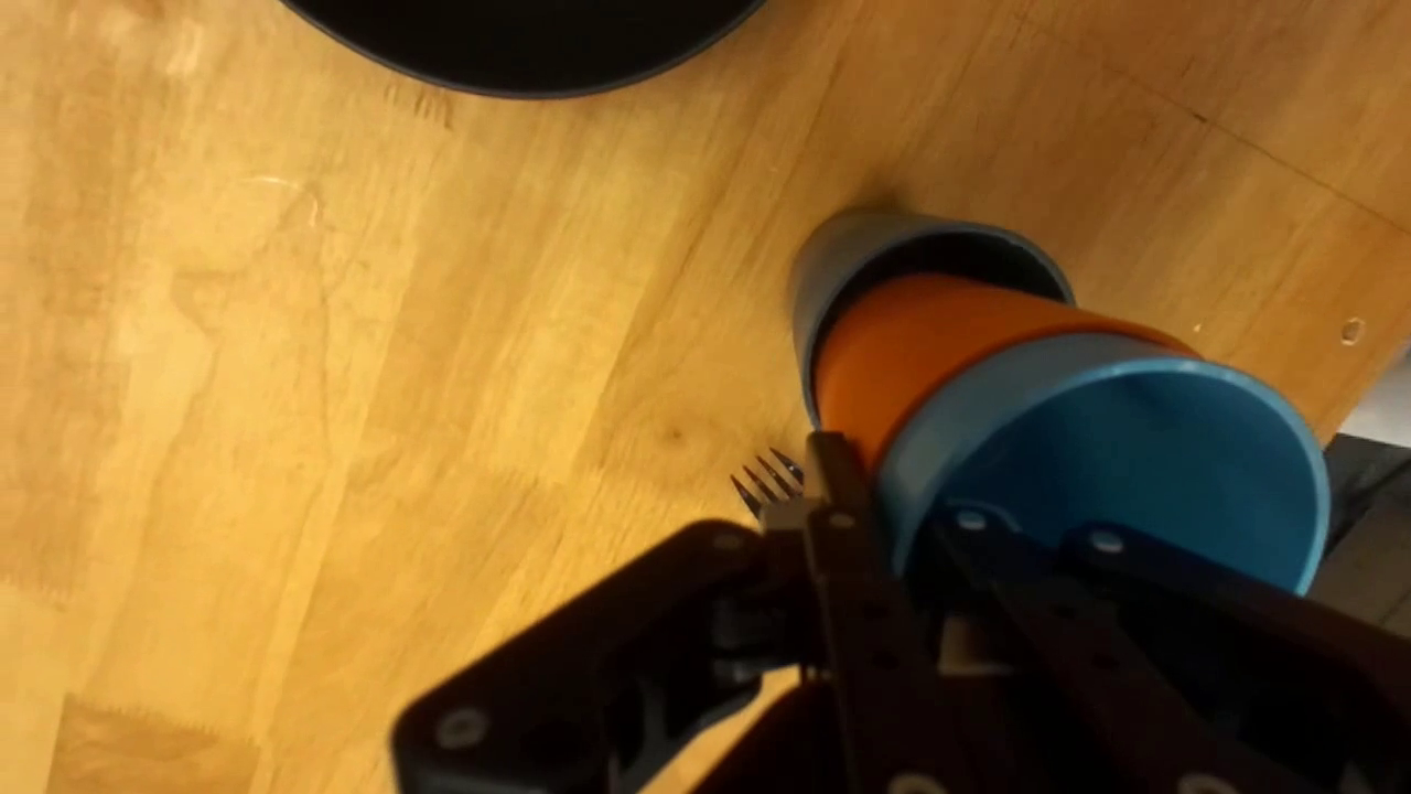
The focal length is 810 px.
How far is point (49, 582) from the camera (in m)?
0.30
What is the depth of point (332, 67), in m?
0.25
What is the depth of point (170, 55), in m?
0.24
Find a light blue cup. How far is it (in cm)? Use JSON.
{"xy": [1089, 428], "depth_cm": 18.9}
